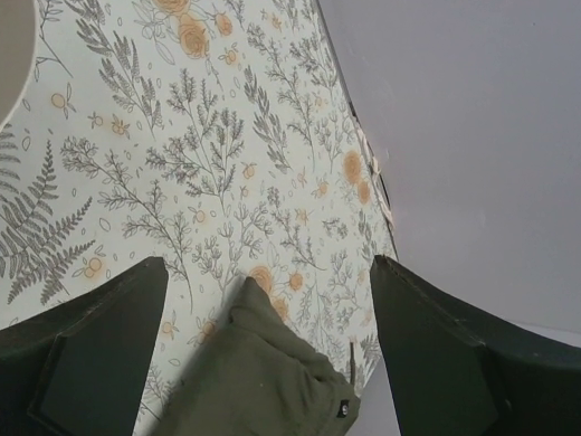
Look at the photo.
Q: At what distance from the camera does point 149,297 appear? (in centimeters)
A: about 13 centimeters
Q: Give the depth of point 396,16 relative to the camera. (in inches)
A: about 18 inches
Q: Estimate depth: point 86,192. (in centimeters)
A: about 28 centimeters
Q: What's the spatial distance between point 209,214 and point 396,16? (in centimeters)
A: about 30 centimeters
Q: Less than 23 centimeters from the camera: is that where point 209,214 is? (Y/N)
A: N
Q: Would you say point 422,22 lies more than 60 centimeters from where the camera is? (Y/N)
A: N
